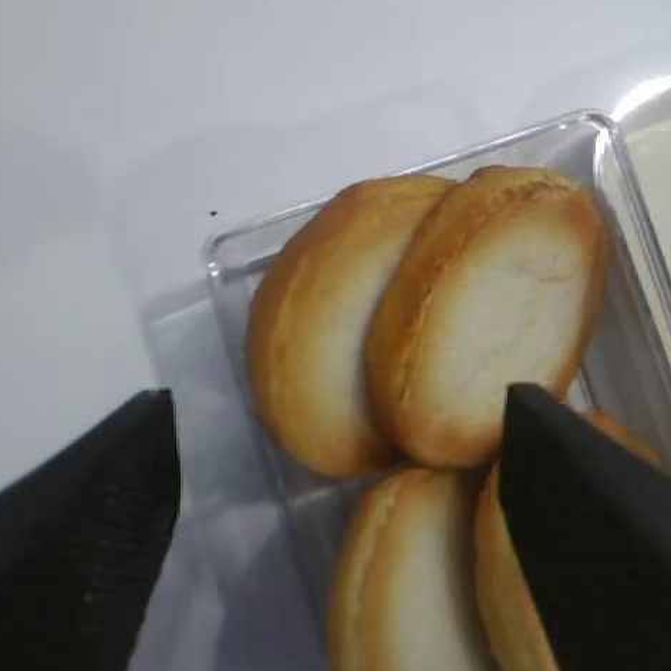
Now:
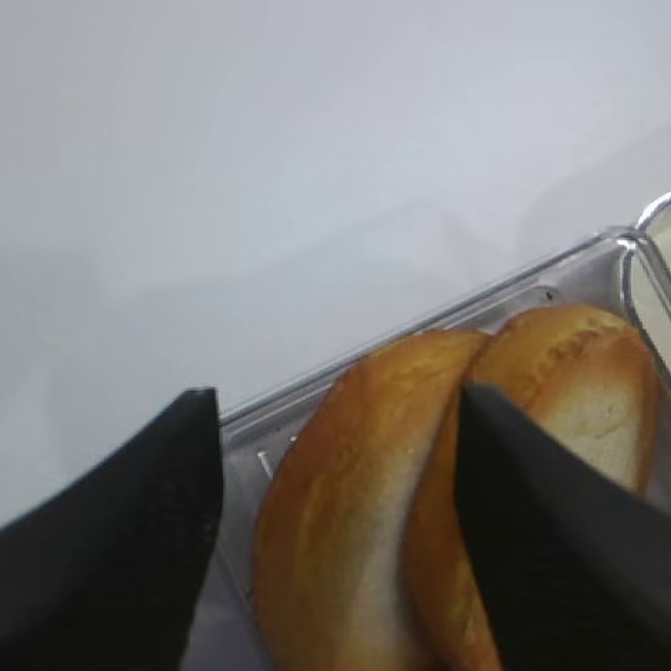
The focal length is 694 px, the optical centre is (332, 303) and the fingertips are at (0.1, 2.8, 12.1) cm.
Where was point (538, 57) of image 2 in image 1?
out of view
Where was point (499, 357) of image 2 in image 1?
[465, 193]
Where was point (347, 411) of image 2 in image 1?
[335, 212]
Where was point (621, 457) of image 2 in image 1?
[565, 309]
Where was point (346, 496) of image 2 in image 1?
[324, 276]
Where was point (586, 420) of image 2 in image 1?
[530, 258]
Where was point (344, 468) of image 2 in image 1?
[325, 253]
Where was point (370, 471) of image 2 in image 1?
[346, 263]
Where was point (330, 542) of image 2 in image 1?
[307, 310]
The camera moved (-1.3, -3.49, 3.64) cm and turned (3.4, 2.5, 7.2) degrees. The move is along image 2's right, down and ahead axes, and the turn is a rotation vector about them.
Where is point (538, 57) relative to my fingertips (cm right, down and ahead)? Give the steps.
Same point in image 1: out of view, so can't triangulate
Depth by eye ≈ 23.5 cm
Right of the camera ≈ 6.9 cm
Down from the camera ≈ -8.2 cm
Offset = (right, down, depth) − fingertips = (6.9, -8.2, 23.5) − (0.1, 2.8, 12.1) = (6.8, -11.0, 11.4) cm
Between the fingers? no
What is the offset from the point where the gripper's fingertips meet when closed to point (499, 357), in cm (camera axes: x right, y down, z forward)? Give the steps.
Same point in image 1: (465, 193)
Lens distortion: small
Without the rotation = (465, 193) rotated by (-3.4, -2.5, -7.2) degrees = (421, 222)
Parallax in y = 222 − 357 = -135 px
Pixels from centre = 222 − 303 = -81 px
Depth = (focal length × move down − pixels from centre × move ahead) / parallax = (694 × (-3.49) − (-81) × 3.64) / (-135) = (-2422.06 − (-294.84)) / (-135) = -2127.22 / (-135) = 15.8 cm
Right of the camera = (x − centre x) × depth / focal length = (499 − 332) × 15.8 / 694 = 3.8 cm
Down from the camera = (y − centre y) × depth / focal length = (357 − 303) × 15.8 / 694 = 1.2 cm
Offset = (right, down, depth) − fingertips = (3.8, 1.2, 15.8) − (0.1, 2.8, 12.1) = (3.7, -1.6, 3.7) cm
Between the fingers? no
